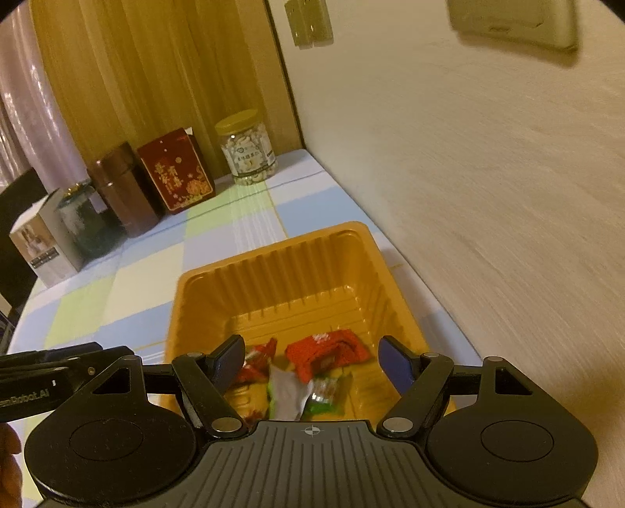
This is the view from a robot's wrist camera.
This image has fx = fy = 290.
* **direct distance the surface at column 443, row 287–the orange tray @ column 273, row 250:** 177 millimeters
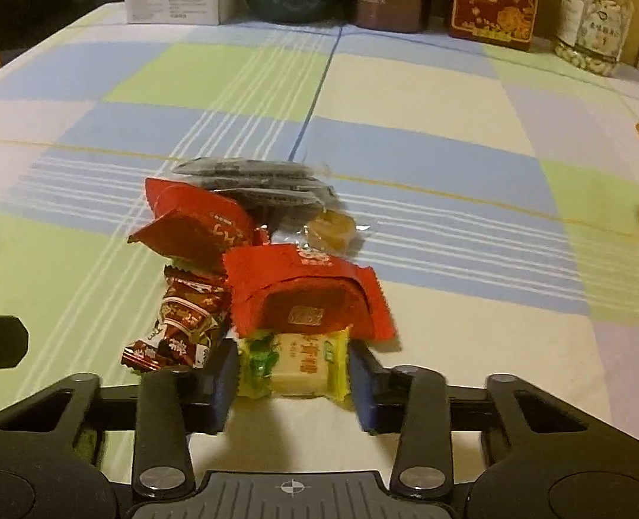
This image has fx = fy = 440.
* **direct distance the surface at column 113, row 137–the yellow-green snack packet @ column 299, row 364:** 225 millimeters
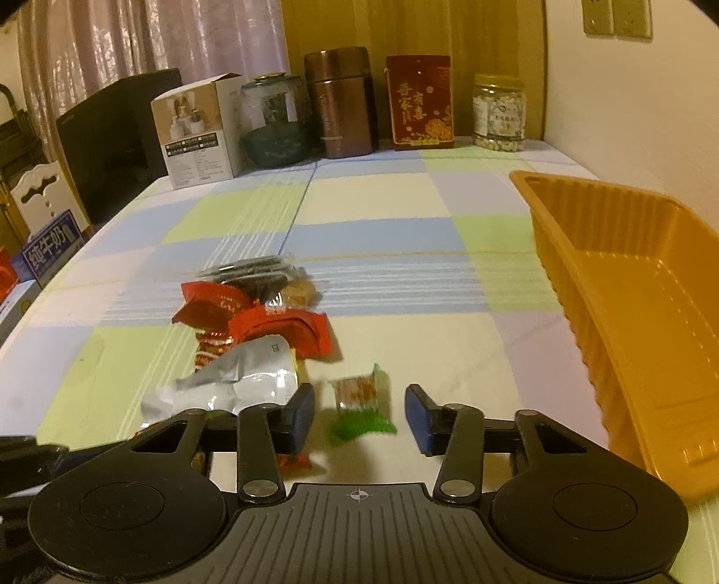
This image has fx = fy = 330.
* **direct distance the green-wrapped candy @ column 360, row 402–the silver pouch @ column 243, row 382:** 62 millimeters
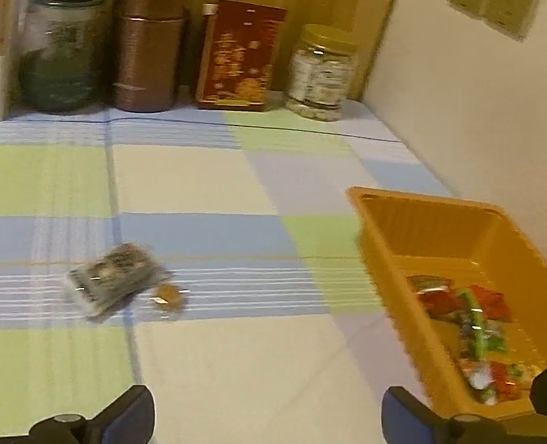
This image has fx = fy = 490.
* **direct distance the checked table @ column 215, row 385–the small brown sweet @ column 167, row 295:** 88 millimeters
